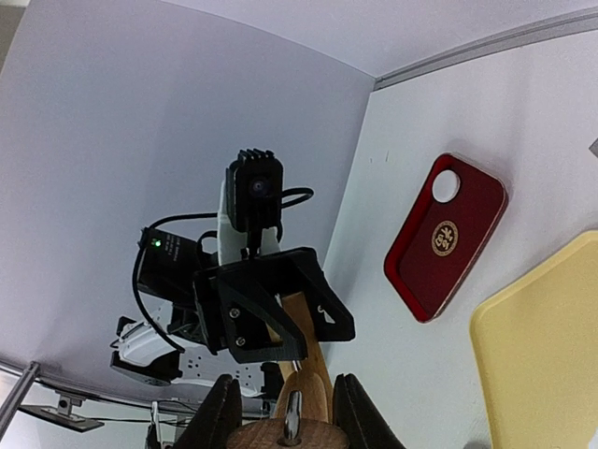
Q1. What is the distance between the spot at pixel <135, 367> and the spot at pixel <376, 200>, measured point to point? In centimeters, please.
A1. 57.0 centimeters

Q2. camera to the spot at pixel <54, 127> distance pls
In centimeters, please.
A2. 60.5 centimeters

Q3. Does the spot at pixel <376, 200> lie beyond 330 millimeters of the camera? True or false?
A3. true

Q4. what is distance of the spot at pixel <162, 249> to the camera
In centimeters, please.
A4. 27.2 centimeters

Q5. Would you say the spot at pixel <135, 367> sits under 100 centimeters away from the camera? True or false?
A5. true

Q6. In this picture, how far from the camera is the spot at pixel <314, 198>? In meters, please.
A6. 0.830 meters

